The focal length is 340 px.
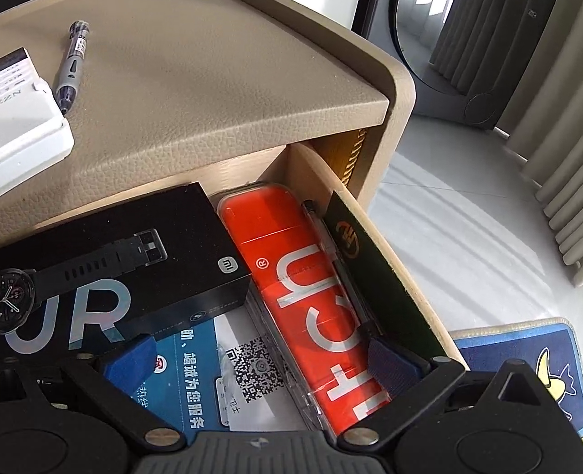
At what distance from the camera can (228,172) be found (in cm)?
20.4

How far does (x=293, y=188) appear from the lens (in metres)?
0.22

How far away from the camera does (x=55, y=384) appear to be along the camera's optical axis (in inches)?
2.93

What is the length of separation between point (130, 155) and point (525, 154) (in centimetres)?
127.7

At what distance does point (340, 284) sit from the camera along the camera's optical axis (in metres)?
0.18

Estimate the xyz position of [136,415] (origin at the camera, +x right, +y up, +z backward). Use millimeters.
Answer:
(-34, -40, -63)

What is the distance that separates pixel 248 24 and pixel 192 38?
0.146ft

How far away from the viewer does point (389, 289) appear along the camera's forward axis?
0.533ft

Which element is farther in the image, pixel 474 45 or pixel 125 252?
pixel 474 45

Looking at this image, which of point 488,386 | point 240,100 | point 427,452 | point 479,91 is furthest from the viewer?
point 479,91

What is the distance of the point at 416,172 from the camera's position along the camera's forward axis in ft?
2.73

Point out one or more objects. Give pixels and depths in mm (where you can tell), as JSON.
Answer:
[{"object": "open drawer", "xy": [390, 260], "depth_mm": 164}, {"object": "dark green card", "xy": [377, 278], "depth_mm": 169}, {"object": "black watch box", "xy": [94, 269], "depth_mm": 140}, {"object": "pen", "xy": [73, 63], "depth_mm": 127}, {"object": "blue mat", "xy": [541, 369]}]

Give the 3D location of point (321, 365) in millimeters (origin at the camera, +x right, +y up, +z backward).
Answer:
(16, -63, -159)

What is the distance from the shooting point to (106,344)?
129mm

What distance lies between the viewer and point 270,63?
15.8 centimetres

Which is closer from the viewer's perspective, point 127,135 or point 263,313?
point 127,135

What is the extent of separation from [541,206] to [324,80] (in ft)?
3.53

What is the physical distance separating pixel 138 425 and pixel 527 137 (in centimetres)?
129.2
